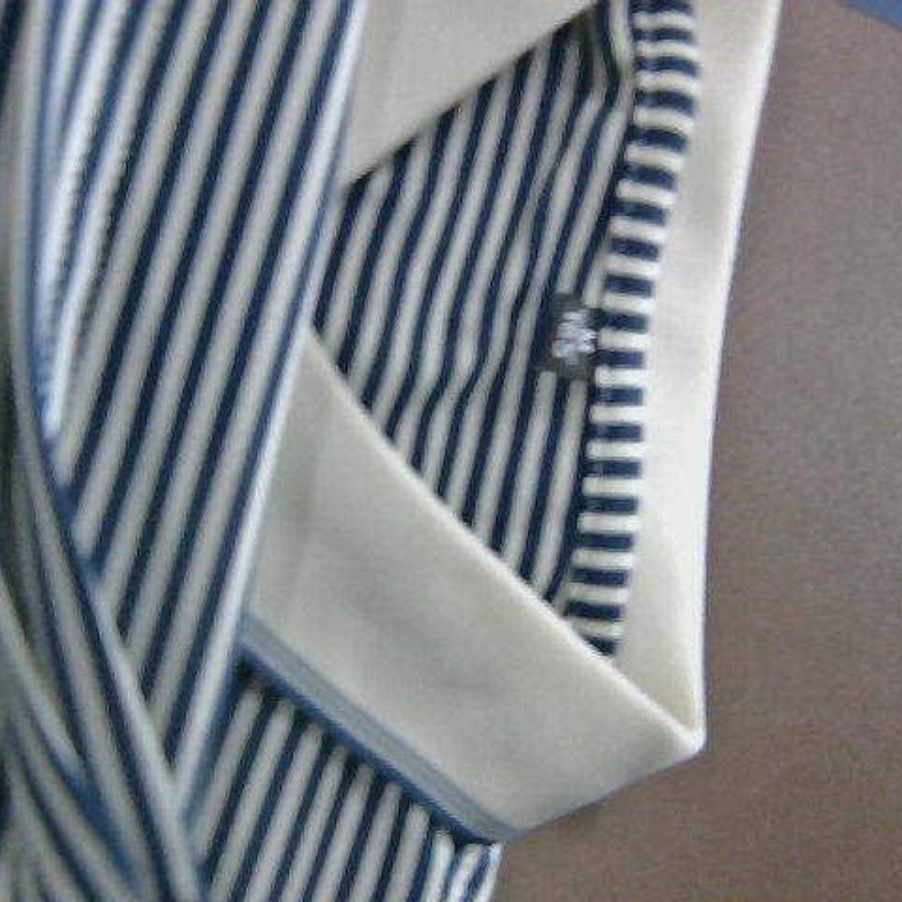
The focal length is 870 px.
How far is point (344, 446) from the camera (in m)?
0.150
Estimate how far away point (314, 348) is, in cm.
15.0
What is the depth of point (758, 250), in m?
0.183
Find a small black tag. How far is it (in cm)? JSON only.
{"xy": [566, 352], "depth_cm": 15.9}
